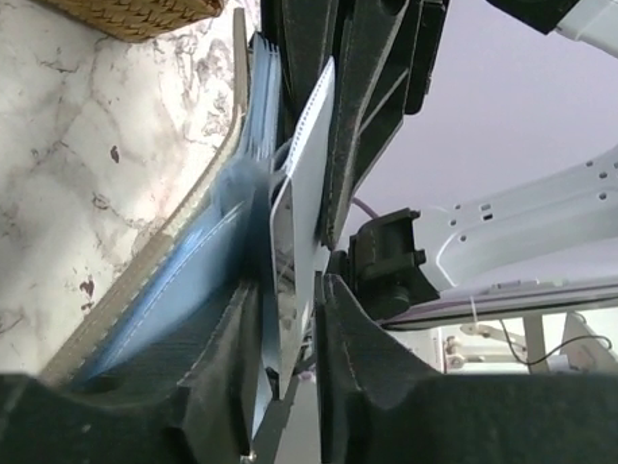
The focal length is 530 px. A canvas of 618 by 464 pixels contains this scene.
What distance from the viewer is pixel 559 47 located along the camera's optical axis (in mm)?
658

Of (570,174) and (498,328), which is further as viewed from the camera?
(498,328)

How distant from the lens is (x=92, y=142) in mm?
277

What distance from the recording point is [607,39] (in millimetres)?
279

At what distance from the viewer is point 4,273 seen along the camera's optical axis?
8.37 inches

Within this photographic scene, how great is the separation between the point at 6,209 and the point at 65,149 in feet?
0.168

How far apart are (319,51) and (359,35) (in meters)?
0.014

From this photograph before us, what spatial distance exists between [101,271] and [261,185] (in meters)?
0.173

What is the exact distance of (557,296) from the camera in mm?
807

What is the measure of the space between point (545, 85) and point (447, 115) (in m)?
0.131

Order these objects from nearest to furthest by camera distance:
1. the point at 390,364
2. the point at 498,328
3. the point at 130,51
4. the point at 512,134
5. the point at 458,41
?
1. the point at 390,364
2. the point at 130,51
3. the point at 458,41
4. the point at 512,134
5. the point at 498,328

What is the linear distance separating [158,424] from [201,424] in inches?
0.78

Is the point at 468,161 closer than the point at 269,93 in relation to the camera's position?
No

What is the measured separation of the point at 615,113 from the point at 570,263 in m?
0.242

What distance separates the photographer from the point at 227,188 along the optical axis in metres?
0.125

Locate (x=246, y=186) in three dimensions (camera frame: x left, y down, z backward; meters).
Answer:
(0.015, -0.011, -0.128)

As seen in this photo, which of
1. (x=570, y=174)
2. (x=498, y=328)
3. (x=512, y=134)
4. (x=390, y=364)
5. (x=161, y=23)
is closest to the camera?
(x=390, y=364)

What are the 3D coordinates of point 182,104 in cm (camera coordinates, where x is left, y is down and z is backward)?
(9.2, -9.3, -38.3)

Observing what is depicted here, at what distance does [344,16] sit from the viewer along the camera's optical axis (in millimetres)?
169

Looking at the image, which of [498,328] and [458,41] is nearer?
[458,41]

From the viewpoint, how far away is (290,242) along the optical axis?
5.44 inches

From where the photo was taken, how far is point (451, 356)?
59.96 inches

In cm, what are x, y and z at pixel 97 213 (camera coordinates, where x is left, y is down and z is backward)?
(11.0, -1.0, -27.4)
